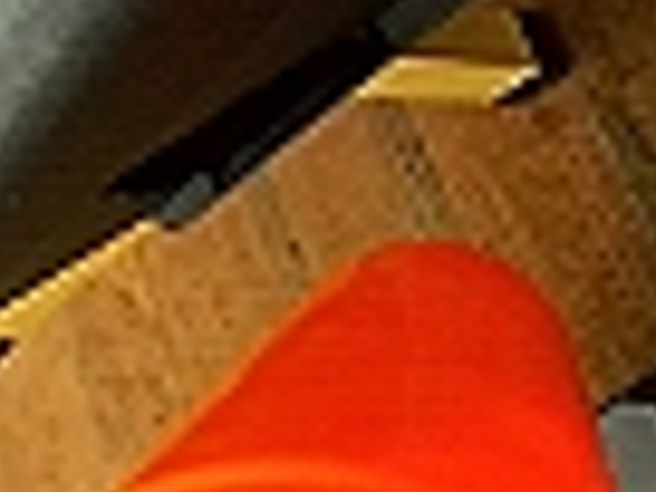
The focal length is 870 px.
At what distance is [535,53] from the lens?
0.989 meters

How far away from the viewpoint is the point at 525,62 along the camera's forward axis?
35.10 inches

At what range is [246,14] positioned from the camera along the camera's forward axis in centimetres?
14.8

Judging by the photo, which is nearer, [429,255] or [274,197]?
[429,255]

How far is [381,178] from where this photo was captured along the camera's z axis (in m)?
1.226

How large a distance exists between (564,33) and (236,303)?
2.625ft

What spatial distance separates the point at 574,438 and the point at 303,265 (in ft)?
4.193

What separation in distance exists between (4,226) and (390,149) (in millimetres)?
1025

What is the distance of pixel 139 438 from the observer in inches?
73.49

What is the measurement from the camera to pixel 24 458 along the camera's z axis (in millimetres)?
2361

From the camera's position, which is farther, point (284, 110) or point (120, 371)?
point (120, 371)

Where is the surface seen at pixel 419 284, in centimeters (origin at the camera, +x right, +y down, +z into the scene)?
(1.6, 0.7, 14.9)

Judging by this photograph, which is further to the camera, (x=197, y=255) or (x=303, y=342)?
(x=197, y=255)

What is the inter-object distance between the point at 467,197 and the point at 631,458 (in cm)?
51.9

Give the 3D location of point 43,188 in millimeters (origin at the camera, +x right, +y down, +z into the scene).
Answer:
(-56, -12, 184)

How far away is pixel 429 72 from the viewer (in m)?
0.811

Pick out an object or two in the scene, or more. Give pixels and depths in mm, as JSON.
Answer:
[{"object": "orange bowl", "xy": [361, 487], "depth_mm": 96}]

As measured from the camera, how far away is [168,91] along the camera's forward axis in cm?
16.6
